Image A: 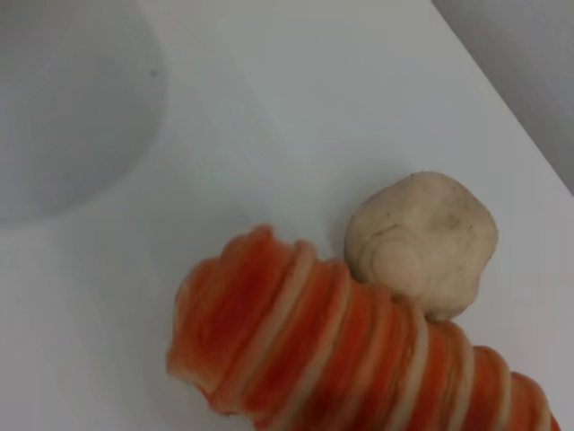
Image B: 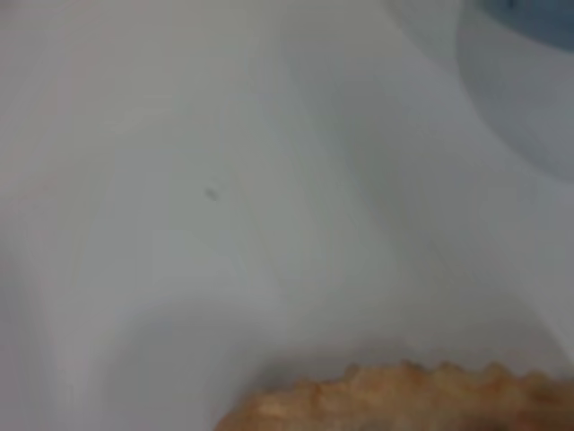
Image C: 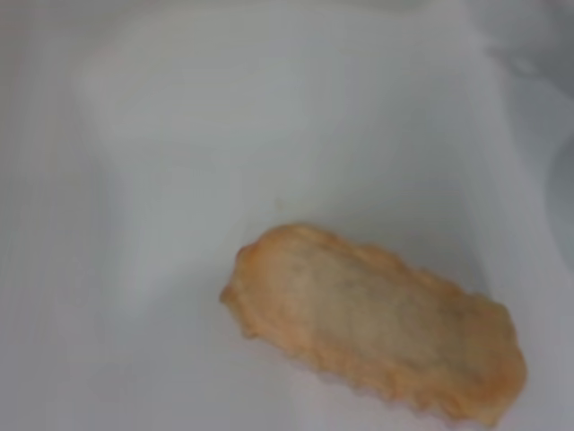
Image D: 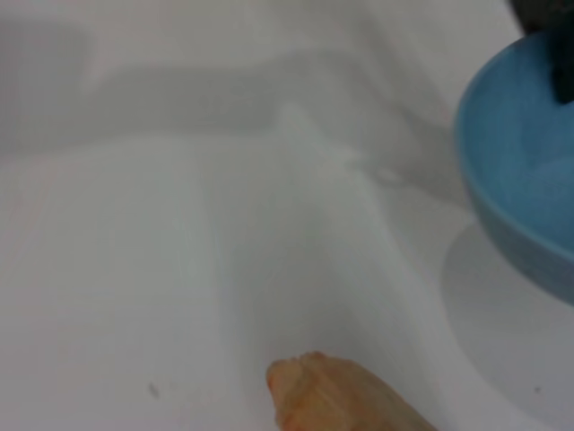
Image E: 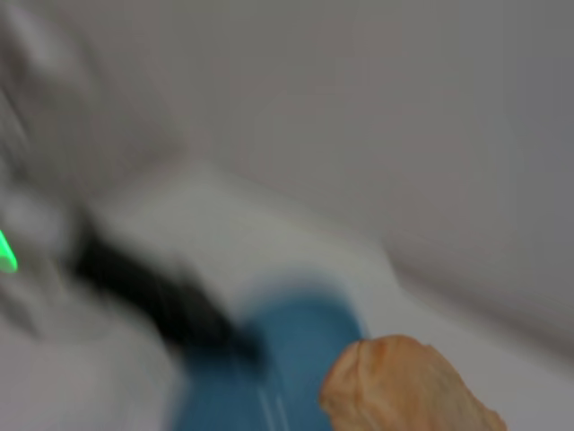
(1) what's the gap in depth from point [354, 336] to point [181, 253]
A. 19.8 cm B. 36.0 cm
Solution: A
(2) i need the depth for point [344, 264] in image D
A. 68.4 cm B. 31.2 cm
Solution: B
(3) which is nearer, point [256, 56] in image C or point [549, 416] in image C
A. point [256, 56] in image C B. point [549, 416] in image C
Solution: B
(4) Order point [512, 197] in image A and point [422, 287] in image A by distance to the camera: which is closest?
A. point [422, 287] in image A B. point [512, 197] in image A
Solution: A
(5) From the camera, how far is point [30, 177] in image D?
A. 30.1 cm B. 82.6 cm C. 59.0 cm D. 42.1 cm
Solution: A
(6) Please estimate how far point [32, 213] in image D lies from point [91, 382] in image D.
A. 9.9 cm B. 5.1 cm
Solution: A
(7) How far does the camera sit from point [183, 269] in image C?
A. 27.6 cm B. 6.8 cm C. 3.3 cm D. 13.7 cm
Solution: A
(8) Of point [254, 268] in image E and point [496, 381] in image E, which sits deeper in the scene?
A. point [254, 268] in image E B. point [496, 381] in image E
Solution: A
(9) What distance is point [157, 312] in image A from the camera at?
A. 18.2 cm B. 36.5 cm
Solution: A
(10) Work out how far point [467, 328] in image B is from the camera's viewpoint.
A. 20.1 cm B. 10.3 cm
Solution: A
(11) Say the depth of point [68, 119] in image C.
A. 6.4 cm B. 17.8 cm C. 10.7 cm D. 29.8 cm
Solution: D
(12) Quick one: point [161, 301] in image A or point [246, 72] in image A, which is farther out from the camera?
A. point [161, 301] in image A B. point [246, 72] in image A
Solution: B
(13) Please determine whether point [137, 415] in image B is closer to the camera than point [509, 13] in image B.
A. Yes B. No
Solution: A
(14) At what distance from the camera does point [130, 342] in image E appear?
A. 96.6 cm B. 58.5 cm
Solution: B
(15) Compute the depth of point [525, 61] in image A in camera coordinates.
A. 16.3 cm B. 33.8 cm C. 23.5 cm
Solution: B
